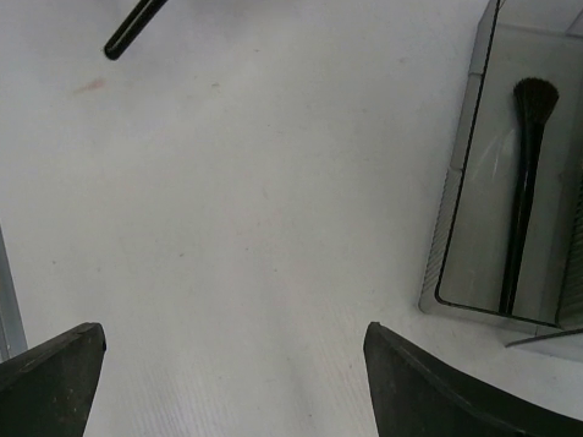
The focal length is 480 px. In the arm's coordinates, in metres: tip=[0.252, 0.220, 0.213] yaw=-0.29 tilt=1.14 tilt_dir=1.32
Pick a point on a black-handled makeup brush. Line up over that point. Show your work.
Black-handled makeup brush: pixel (537, 96)
Where the gripper would land: (268, 376)
Offset right in the image ~ 0.199 m
Offset up in the image ~ 0.200 m
Image right, in the arm's axes = (cos(yaw), sin(yaw)) = (cos(-0.29), sin(-0.29)) = (0.958, -0.286)
Image up, in the arm's axes = (-sin(yaw), cos(yaw)) = (0.286, 0.958)
Move = offset right * image right + offset up * image up = 0.199 * (0.958, -0.286) + 0.200 * (0.286, 0.958) = (0.248, 0.135) m
Goal = tip + move = (0.252, 0.220) + (0.248, 0.135) = (0.500, 0.355) m
Distance to move = sqrt(0.248**2 + 0.135**2) = 0.282 m
Lined up before moving (within 0.02 m)? 0.282 >= 0.02, so no
